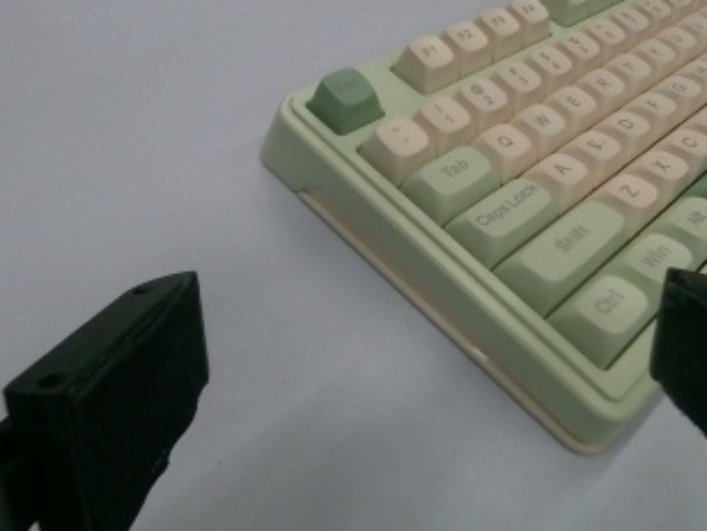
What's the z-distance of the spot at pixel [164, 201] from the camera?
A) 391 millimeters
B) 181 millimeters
B) 181 millimeters
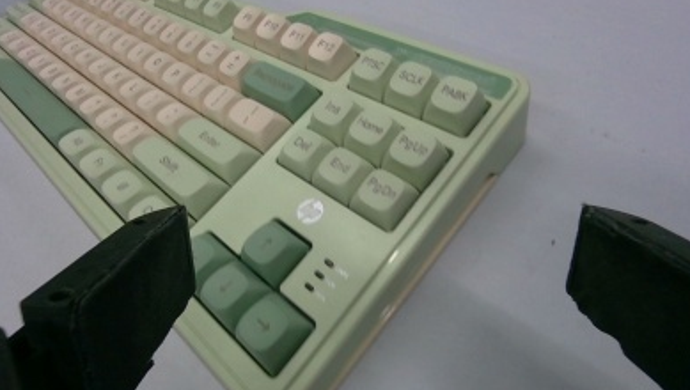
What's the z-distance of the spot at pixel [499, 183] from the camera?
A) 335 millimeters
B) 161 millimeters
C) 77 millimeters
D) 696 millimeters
B) 161 millimeters
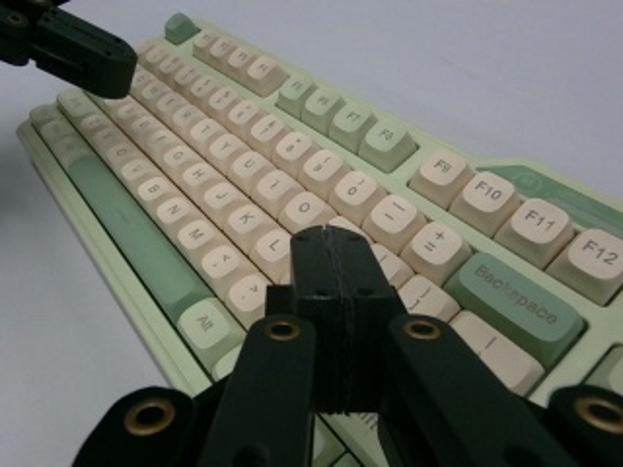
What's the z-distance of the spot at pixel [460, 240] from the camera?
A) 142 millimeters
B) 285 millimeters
A) 142 millimeters
